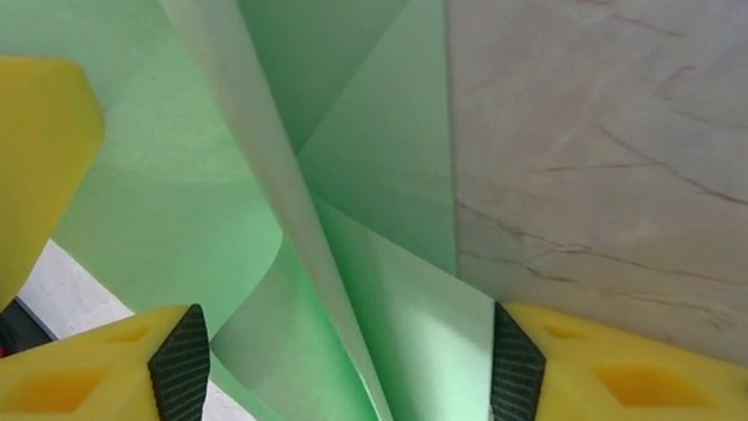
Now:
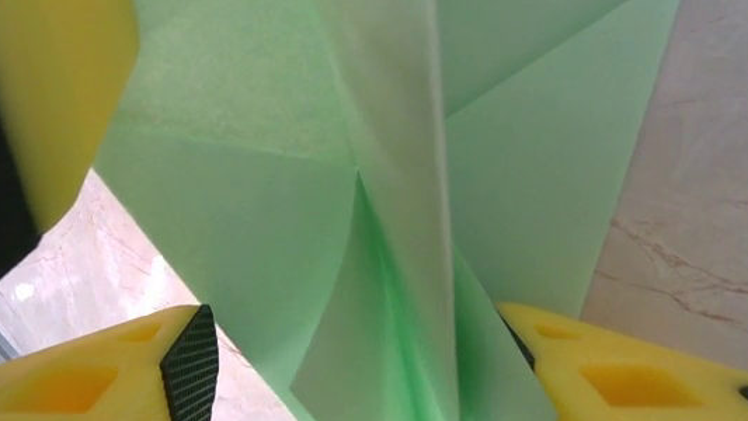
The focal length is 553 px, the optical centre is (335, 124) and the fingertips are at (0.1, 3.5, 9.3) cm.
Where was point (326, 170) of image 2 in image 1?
[244, 189]
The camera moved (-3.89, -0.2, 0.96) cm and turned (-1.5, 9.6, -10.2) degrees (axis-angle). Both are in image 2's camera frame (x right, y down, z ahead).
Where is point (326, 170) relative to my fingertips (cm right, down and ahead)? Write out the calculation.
In image 1: (244, 189)
Lens distortion: small
Without the rotation = (244, 189) rotated by (1.5, -9.6, 10.2) degrees = (137, 151)
Disparity in x = 137 - 326 = -189 px
Pixels from centre = 137 - 335 = -198 px
Depth = (focal length * move right - pixels from centre * move ahead) / disparity = (553 * (-3.89) - (-198) * 0.96) / (-189) = (-2151.17 - (-190.08)) / (-189) = -1961.09 / (-189) = 10.4 cm
Right of the camera = (x - centre x) * depth / focal length = (326 - 335) * 10.4 / 553 = -0.2 cm
Down from the camera = (y - centre y) * depth / focal length = (170 - 124) * 10.4 / 553 = 0.9 cm
From the fingertips = (right, down, depth) - fingertips = (-0.2, 0.9, 10.4) - (0.1, 3.5, 9.3) = (-0.3, -2.6, 1.1) cm
Between the fingers? no
